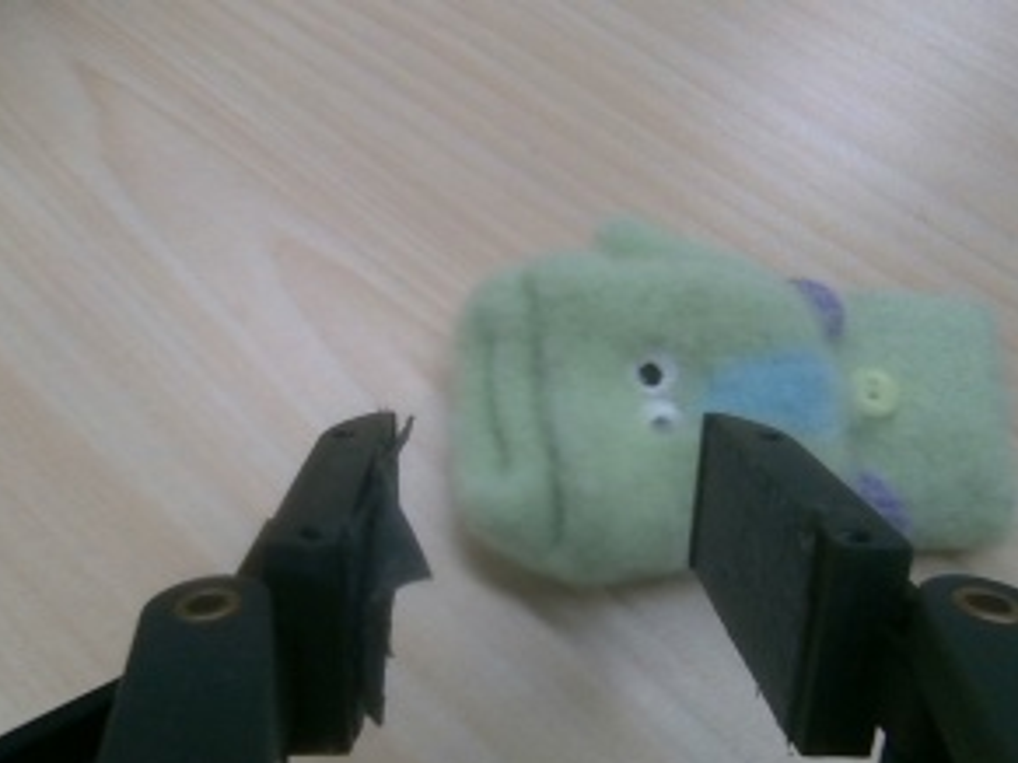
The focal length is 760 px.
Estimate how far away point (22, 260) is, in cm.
18.8
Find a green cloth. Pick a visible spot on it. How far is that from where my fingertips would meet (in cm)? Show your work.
Where the fingertips would meet: pixel (537, 478), depth ≈ 11.2 cm
Green cloth: pixel (634, 334), depth ≈ 16.0 cm
Ahead = object depth - fingertip depth = 16.0 - 11.2 = 4.8 cm
Right of the fingertips ≈ 2.4 cm
Down from the fingertips ≈ -2.7 cm
Straight-line distance = sqrt(ahead^2 + right^2 + down^2) = sqrt(4.8^2 + 2.4^2 + (-2.7)^2) = 6.0 cm
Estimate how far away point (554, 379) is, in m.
0.158
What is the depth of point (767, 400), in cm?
15.9
